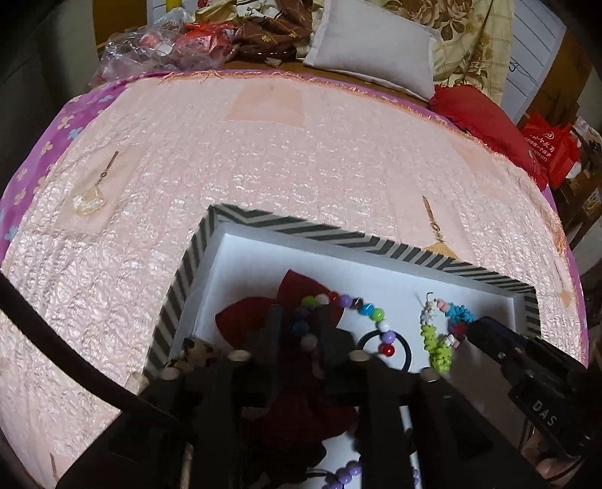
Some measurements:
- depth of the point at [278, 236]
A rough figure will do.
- About 6 inches from the camera.
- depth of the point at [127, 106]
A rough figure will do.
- About 10 inches from the camera.
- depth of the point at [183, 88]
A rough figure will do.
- About 11 inches from the camera.
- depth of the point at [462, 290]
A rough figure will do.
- About 7 inches from the camera.
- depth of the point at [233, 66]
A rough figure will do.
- About 18 inches from the camera.
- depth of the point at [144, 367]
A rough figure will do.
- About 4 inches from the camera.
